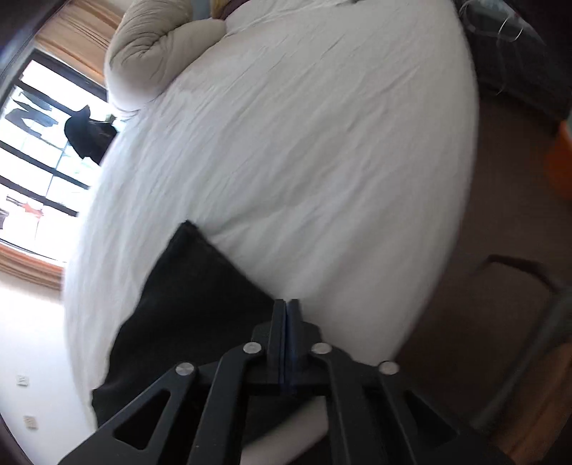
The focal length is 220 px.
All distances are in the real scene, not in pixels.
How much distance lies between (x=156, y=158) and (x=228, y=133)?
18.5 cm

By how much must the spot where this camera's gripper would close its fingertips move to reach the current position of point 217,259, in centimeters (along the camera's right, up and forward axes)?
(-5.0, 2.9, 2.2)

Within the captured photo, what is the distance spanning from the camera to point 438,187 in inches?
3.77

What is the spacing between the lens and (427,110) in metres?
0.11

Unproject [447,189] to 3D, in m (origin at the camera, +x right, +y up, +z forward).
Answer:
(0.087, 0.032, 0.093)

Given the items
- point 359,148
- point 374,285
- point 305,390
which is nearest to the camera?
point 305,390

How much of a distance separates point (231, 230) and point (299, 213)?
0.174 feet

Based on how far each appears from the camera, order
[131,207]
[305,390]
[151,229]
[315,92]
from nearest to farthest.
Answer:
[305,390] < [315,92] < [151,229] < [131,207]

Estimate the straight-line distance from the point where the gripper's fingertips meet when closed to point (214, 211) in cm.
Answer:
9.7

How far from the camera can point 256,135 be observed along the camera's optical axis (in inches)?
6.90

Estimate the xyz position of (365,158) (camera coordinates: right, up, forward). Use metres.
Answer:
(0.048, 0.056, 0.120)

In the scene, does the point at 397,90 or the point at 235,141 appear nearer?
the point at 397,90

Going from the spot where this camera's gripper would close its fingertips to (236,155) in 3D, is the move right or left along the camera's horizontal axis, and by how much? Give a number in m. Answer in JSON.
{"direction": "left", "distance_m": 0.045}

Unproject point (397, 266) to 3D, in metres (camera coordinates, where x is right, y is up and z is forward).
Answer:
(0.054, -0.008, 0.097)

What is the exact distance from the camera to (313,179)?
0.13 metres

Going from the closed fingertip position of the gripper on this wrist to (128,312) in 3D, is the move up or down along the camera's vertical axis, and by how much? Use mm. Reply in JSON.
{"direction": "down", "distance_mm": 37}

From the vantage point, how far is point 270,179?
0.486 feet

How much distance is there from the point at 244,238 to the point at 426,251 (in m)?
0.11

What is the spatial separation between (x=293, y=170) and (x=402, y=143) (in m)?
0.07

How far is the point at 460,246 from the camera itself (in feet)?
0.28

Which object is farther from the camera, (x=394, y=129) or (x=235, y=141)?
(x=235, y=141)

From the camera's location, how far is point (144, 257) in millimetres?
207

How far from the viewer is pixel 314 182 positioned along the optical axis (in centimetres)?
13.0

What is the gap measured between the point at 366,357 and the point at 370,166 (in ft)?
0.34

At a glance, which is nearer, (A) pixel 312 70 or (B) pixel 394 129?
(B) pixel 394 129

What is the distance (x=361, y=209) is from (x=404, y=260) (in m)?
0.04

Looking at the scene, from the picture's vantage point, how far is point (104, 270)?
288 millimetres
